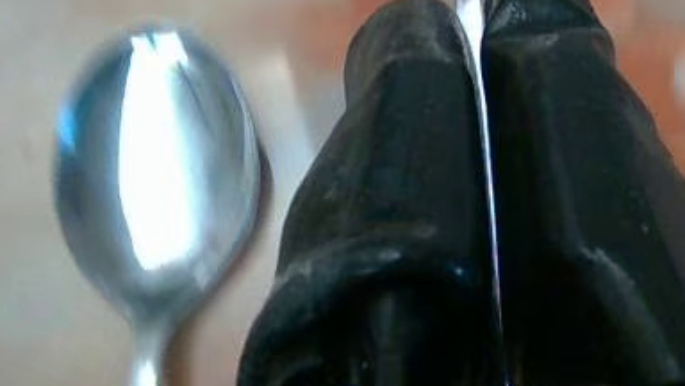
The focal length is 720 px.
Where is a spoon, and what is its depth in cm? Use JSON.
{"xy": [157, 152], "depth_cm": 14.1}
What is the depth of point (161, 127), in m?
0.142
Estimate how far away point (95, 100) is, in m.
0.149
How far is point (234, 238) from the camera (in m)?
0.142
